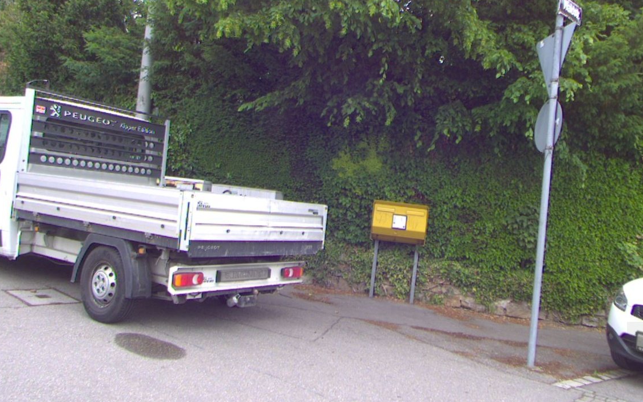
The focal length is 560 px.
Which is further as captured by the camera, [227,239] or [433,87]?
[433,87]

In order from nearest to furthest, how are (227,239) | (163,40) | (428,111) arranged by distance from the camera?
1. (227,239)
2. (428,111)
3. (163,40)

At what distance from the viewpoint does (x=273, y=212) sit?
5.72m

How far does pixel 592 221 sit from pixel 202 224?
21.3 feet

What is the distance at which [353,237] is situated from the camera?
902 cm

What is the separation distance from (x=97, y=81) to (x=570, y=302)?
904 cm

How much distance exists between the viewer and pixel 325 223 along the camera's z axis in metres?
6.51

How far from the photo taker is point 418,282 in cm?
901

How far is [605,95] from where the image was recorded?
7440mm

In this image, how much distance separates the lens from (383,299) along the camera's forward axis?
8.95m

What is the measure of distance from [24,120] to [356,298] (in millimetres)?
5092

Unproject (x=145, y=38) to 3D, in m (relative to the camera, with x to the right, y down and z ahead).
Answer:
(-3.10, -2.76, 10.12)

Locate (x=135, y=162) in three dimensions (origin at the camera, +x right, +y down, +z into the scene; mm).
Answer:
(-2490, -497, 7704)

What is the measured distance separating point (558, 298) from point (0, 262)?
830cm

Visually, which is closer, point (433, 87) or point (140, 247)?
point (140, 247)

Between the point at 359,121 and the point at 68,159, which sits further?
the point at 359,121

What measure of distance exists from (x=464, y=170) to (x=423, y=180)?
663mm

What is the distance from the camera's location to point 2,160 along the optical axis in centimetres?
660

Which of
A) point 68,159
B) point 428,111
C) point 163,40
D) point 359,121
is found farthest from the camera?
point 163,40

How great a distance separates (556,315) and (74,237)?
23.3ft

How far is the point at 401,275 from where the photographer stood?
29.5 feet

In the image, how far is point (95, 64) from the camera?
10.5 metres

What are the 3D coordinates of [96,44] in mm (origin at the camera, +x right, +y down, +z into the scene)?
(-3896, -2615, 9955)
